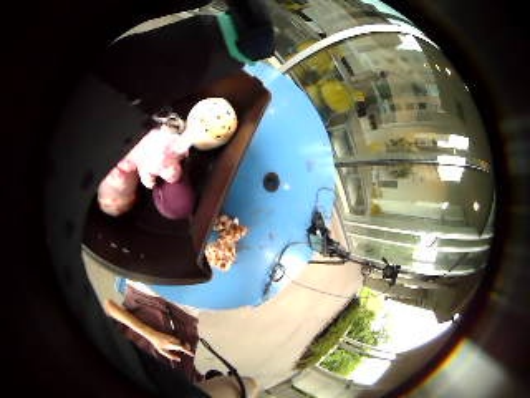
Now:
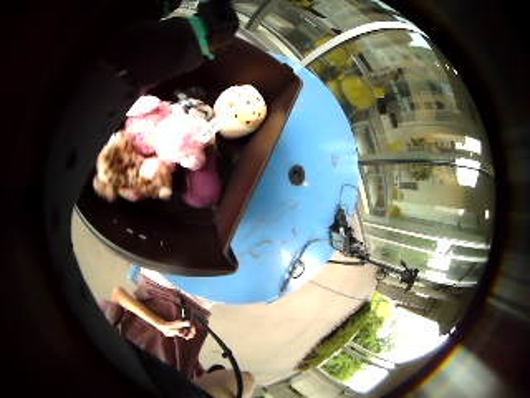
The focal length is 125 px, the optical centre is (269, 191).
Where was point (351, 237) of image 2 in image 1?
[329, 239]
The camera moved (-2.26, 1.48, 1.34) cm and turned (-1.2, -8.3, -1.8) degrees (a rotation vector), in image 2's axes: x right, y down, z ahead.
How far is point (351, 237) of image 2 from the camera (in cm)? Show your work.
Match in image 1: (329, 239)
Lens distortion: too large to triangulate
Depth ≈ 48.0 cm
